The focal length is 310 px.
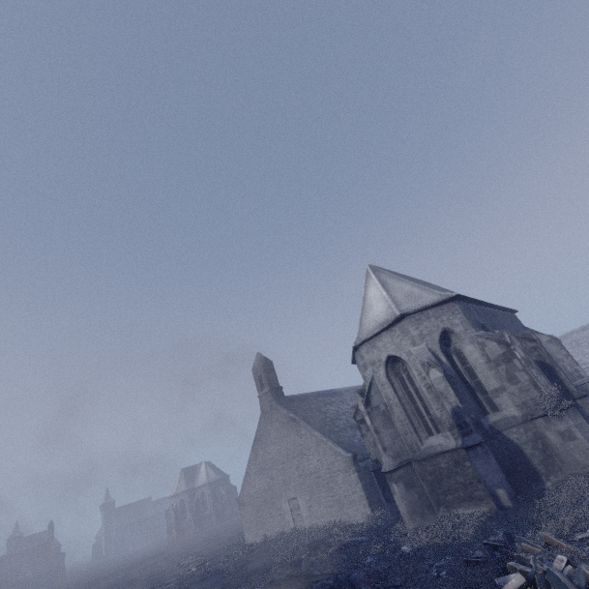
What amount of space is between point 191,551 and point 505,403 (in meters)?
37.2

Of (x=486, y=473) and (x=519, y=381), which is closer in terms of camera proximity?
(x=486, y=473)

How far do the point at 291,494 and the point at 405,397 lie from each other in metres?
13.8

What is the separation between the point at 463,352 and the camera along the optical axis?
43.7 ft

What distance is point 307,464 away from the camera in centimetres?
2101

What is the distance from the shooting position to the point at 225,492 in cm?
6478

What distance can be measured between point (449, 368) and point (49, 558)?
10419 centimetres

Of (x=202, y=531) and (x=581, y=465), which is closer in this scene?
(x=581, y=465)

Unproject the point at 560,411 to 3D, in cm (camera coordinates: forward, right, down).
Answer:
(1063, 901, 401)

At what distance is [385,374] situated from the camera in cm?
1408

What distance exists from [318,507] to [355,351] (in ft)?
38.8

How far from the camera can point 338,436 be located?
21.3 meters

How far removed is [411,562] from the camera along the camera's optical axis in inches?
327

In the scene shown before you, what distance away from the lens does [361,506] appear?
17.4 metres

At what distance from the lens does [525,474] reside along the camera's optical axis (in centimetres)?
1074

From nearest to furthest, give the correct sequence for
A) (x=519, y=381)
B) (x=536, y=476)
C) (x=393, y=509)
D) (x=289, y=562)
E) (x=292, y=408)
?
(x=536, y=476) < (x=519, y=381) < (x=289, y=562) < (x=393, y=509) < (x=292, y=408)

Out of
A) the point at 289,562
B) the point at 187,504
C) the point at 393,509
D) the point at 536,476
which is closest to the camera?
the point at 536,476

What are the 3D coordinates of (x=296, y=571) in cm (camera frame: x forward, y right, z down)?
(1128, 7, 1011)

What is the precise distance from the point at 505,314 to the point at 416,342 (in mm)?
9390

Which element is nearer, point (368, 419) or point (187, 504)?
point (368, 419)

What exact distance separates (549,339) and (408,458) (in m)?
13.7

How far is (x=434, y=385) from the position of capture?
11.5 m

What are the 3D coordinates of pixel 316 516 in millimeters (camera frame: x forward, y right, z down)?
(20022, 1431, 14437)
